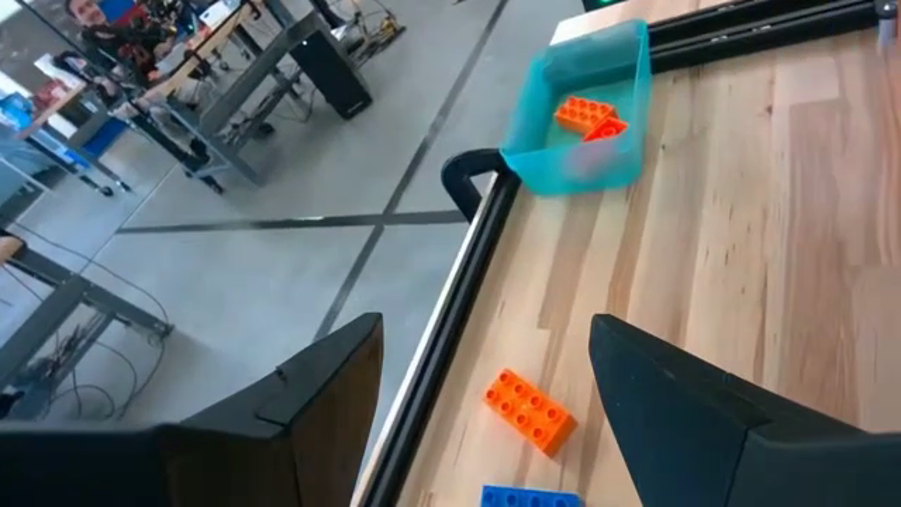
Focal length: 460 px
Side to side, the width of the block at pixel <542, 421> is about 3.0 centimetres.
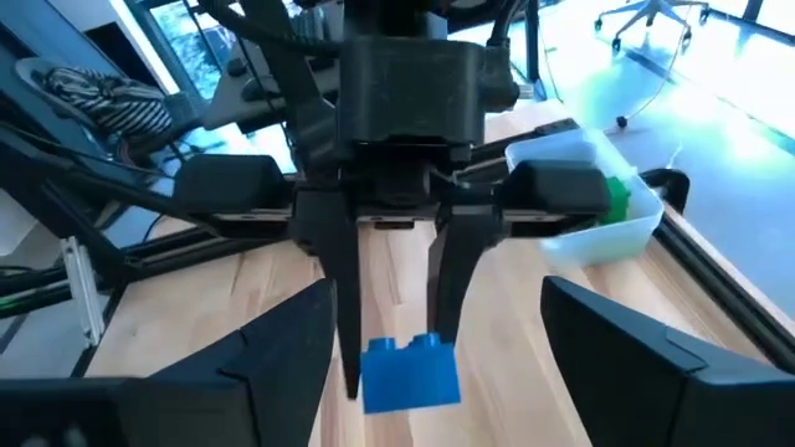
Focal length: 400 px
Side to side, the width of the blue block is about 2.0 centimetres.
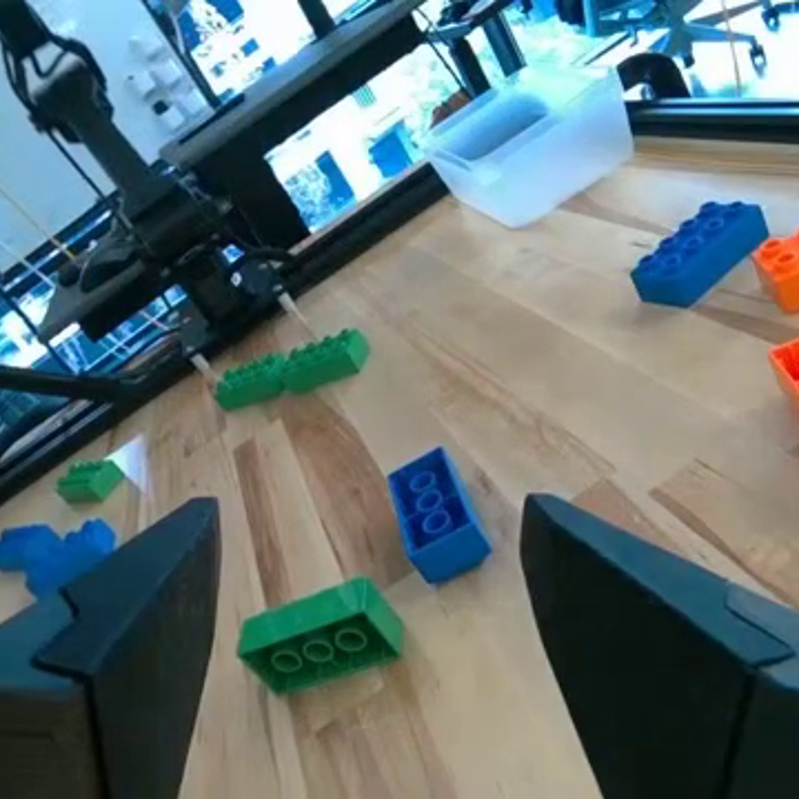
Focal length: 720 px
Side to side, the width of the green block at pixel <325, 635> is about 3.7 centimetres.
